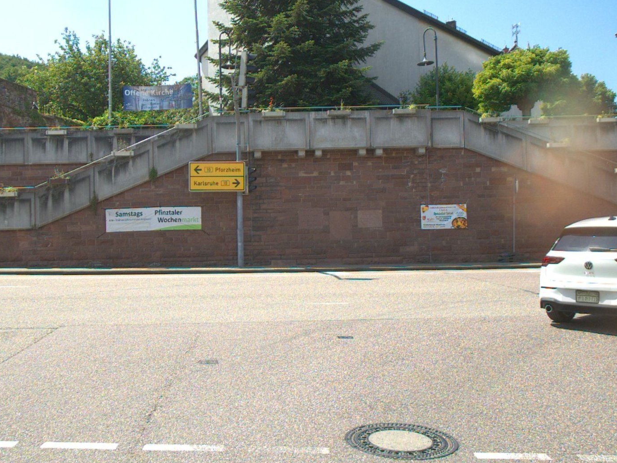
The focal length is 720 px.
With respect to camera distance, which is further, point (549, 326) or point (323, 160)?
point (323, 160)

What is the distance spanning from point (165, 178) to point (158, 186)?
0.40m

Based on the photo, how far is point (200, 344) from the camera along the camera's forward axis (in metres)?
8.63

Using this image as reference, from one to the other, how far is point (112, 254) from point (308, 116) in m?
8.59

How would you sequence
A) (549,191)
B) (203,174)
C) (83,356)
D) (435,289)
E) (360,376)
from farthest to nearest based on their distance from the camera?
(549,191) → (203,174) → (435,289) → (83,356) → (360,376)

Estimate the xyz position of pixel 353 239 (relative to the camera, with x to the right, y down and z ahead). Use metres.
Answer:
(1.65, 0.29, 26.61)

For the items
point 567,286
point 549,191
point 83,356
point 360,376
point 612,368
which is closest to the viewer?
point 360,376

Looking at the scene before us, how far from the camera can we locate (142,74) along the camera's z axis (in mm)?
45999

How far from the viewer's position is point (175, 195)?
2583 cm

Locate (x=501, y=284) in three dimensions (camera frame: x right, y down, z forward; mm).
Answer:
(4102, 1082, 15578)

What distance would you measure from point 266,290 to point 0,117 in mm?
24813

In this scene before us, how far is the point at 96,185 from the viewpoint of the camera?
25905mm

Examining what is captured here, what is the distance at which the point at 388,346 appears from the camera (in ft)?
27.8

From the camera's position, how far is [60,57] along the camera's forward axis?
45568 mm

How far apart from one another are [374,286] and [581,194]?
14.6m

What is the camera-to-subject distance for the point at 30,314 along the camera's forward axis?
37.3 feet

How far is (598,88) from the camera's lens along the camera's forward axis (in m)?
41.4

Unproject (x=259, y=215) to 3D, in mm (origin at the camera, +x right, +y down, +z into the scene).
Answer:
(-1804, -552, 26254)

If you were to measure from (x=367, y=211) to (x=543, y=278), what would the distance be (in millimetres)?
16803

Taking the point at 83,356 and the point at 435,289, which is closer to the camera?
the point at 83,356

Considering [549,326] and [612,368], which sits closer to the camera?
[612,368]

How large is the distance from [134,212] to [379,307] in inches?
631

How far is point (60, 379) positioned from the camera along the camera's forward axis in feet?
22.3
